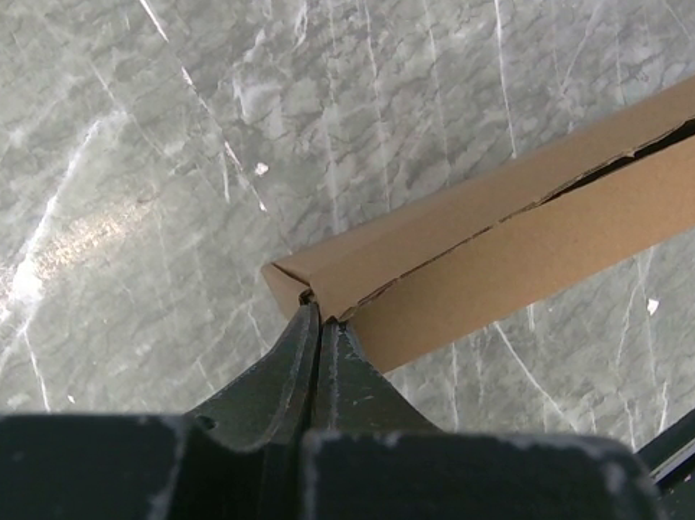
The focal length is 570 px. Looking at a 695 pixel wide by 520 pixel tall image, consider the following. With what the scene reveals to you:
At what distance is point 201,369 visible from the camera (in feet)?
0.92

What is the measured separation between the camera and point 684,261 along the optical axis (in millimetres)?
342

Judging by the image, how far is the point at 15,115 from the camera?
25.7 cm

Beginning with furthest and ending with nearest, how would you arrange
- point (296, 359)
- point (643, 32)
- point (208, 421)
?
point (643, 32)
point (296, 359)
point (208, 421)

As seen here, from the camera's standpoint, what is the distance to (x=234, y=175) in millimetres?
280

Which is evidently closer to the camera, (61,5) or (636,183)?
(636,183)

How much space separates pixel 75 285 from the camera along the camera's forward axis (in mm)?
266

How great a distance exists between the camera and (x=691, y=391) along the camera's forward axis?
0.35 meters

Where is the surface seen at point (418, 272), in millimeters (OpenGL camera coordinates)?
(21, -4, -163)

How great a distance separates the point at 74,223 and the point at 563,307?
0.864 ft

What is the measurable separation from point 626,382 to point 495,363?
0.09 m

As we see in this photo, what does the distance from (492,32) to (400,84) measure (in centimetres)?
6.2

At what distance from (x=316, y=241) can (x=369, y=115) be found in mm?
71

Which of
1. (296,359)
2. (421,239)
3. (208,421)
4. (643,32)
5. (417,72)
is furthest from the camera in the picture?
(643,32)

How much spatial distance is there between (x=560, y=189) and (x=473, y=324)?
50 mm

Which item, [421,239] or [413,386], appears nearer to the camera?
[421,239]

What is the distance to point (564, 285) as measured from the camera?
17.5cm

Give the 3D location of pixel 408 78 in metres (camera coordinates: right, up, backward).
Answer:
(0.033, 0.096, -0.298)

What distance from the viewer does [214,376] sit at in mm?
282

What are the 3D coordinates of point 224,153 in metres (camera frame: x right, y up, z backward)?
(-0.061, 0.053, -0.278)

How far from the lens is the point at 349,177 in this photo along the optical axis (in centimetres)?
29.3

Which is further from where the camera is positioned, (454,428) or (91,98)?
(454,428)

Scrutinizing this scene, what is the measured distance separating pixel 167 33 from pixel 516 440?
0.28m
